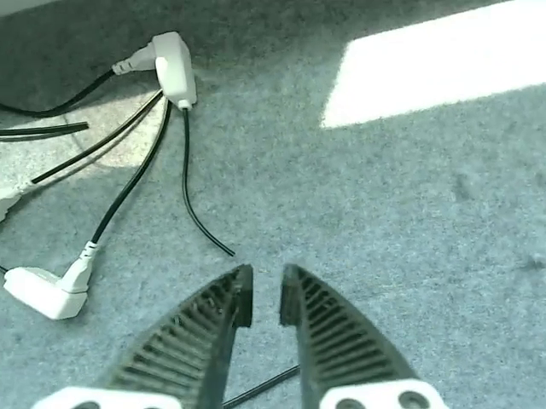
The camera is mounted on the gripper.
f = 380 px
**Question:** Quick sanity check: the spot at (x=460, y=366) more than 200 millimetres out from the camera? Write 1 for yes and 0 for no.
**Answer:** 1

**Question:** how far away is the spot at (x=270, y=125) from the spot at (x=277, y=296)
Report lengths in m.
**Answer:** 0.133 metres

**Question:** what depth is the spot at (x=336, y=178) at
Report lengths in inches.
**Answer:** 11.6 inches

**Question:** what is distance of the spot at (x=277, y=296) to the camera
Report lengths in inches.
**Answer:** 11.3 inches

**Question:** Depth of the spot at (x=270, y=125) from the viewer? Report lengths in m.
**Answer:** 0.303 metres

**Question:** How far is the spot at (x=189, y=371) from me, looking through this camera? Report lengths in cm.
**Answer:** 8.5 centimetres

